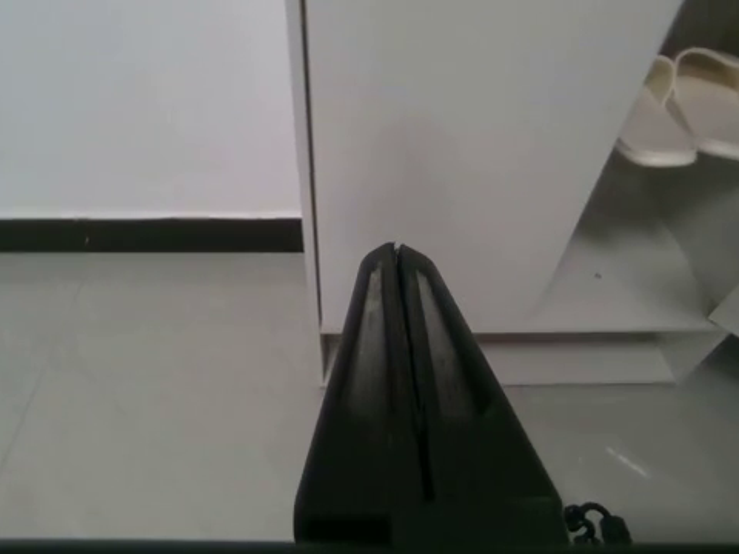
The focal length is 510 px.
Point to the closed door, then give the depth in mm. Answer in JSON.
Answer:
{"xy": [481, 139], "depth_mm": 344}

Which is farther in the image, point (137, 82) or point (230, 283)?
point (230, 283)

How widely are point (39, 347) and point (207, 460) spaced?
0.270 meters

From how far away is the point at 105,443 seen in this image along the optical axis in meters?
0.531

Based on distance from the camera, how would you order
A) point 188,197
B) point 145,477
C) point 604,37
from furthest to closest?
point 188,197
point 145,477
point 604,37

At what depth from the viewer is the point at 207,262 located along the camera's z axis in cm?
69.2

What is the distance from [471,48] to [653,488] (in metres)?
0.512

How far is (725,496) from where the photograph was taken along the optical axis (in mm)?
548

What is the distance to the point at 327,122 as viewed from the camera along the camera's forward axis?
0.327 meters

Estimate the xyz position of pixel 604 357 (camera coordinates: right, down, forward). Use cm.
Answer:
(29.5, 10.2, 63.5)

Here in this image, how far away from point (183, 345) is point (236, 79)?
12.60 inches

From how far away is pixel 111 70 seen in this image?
1.711 feet

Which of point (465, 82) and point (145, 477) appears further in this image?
point (145, 477)

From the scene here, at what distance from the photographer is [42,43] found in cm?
50.1

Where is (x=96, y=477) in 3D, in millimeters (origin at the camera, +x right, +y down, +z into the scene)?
(-287, 211, 508)

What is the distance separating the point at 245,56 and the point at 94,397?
0.418 meters

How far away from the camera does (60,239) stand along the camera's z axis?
25.97 inches

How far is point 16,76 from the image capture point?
52.1cm
